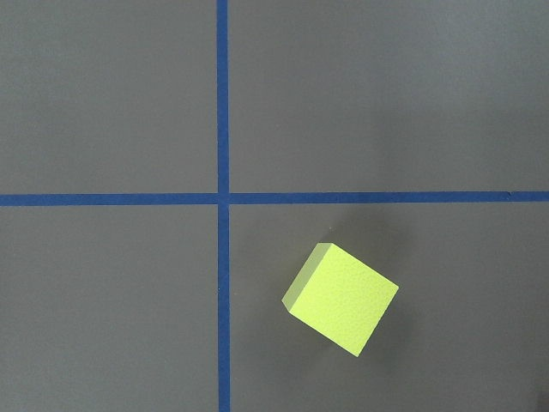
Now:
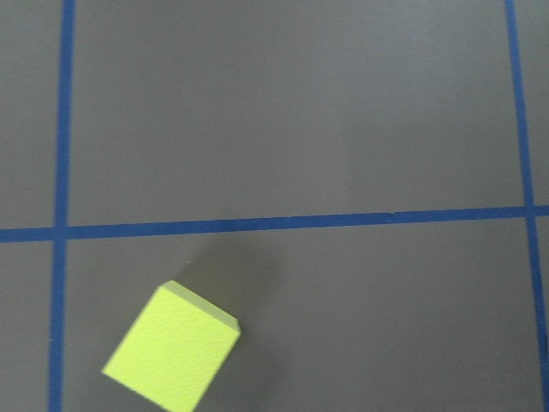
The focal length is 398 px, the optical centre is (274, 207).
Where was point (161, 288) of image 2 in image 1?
[331, 245]
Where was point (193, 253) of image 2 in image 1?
[335, 221]
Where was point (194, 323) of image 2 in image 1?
[361, 275]
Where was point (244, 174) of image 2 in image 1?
[380, 152]
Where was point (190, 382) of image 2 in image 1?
[359, 325]
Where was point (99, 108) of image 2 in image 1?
[256, 90]
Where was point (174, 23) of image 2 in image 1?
[321, 15]
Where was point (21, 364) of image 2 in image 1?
[193, 309]
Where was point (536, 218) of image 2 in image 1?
out of view
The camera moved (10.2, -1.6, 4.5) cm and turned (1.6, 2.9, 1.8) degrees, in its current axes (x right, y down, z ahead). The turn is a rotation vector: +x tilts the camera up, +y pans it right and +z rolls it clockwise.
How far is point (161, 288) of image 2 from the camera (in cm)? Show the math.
In image 1: (331, 245)
Lens distortion: small
Corrected for the turn = (331, 245) rotated by (-1.6, -2.9, -1.8) degrees = (312, 254)
Disparity in x = 312 - 161 = 151 px
Pixels from centre = 312 - 274 = 38 px
Depth = (focal length · move right - pixels from centre · move ahead) / disparity = (398 · 10.2 - 38 · 4.5) / 151 = (4059.6 - 171) / 151 = 3888.6 / 151 = 25.8 cm
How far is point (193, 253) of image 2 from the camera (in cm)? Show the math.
In image 1: (335, 221)
Lens distortion: small
Corrected for the turn = (335, 221) rotated by (-1.6, -2.9, -1.8) degrees = (315, 230)
Disparity in x = 315 - 193 = 122 px
Pixels from centre = 315 - 274 = 41 px
Depth = (focal length · move right - pixels from centre · move ahead) / disparity = (398 · 10.2 - 41 · 4.5) / 122 = (4059.6 - 184.5) / 122 = 3875.1 / 122 = 31.8 cm
